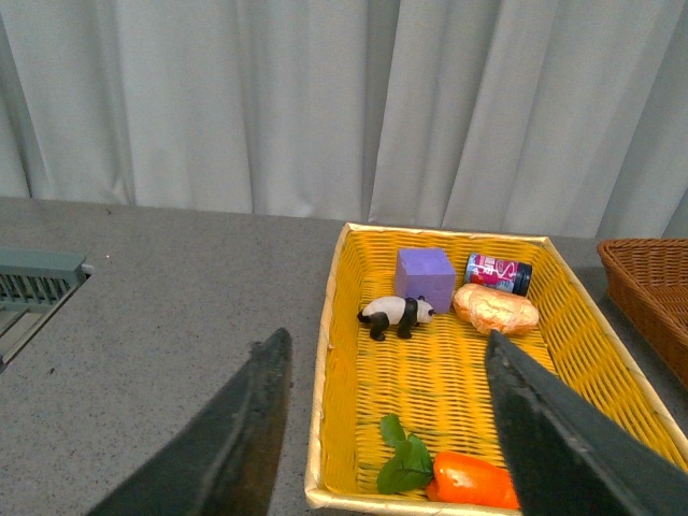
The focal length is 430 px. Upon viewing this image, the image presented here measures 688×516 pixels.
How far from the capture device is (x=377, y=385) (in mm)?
431

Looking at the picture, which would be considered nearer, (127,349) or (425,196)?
(127,349)

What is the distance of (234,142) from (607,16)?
21.36 inches

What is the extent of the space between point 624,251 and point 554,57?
0.285m

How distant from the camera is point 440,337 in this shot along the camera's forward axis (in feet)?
1.634

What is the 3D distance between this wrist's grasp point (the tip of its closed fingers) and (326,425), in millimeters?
247

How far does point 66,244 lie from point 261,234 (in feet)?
0.939

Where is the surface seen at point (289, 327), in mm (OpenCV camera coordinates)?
(-63, 73, 505)

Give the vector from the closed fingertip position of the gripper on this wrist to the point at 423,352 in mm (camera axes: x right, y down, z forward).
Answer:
(78, 79, 376)

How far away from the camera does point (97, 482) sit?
1.122 feet

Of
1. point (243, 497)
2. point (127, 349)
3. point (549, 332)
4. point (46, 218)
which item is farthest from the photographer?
point (46, 218)

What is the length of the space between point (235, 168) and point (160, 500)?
2.221 ft

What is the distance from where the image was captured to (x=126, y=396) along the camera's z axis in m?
0.413

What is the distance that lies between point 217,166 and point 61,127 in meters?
0.247

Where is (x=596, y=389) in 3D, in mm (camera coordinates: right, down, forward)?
(242, 119, 407)

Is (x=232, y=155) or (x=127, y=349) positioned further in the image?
(x=232, y=155)

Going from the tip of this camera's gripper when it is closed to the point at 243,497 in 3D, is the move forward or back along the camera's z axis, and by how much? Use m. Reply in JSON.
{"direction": "back", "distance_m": 0.033}

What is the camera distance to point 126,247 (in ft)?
2.063

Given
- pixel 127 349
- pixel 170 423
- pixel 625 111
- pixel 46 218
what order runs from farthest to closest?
1. pixel 46 218
2. pixel 625 111
3. pixel 127 349
4. pixel 170 423

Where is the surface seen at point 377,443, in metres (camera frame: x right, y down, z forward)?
(0.030, 0.157, 0.375)

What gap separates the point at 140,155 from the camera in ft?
2.263

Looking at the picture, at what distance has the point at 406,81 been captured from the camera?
0.589 meters

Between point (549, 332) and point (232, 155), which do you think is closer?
point (549, 332)

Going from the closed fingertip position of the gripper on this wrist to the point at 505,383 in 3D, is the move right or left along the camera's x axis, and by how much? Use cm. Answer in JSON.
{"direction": "right", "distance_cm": 2.3}

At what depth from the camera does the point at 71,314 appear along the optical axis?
50.6 centimetres

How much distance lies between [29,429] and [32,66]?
522mm

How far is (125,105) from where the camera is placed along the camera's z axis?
2.129 ft
